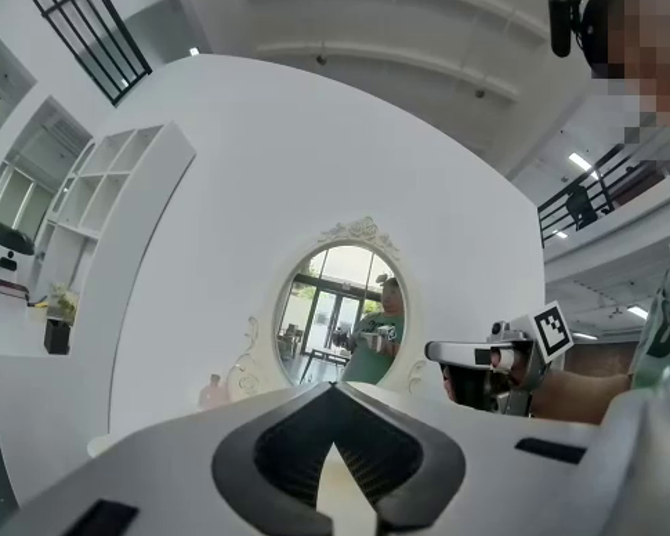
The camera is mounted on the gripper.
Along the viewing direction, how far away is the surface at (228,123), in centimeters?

About 101.8 centimeters.

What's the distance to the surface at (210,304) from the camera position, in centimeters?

About 71.5 centimeters.

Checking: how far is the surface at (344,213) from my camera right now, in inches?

About 32.2 inches.

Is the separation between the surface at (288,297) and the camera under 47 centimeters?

No.

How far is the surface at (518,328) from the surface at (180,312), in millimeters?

About 996 millimeters.

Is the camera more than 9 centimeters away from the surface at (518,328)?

Yes.

